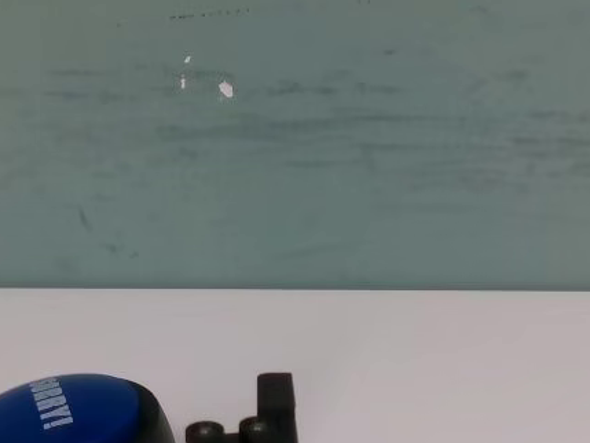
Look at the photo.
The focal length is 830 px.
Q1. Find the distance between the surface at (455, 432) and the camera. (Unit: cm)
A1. 34.1cm.

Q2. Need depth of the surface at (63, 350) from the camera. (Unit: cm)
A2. 45.0cm.

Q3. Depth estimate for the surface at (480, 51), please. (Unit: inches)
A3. 17.8in.

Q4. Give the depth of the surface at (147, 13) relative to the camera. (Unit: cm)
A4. 48.3cm.

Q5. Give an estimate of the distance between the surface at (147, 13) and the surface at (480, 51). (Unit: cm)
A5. 18.7cm.

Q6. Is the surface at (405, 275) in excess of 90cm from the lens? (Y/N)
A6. N.

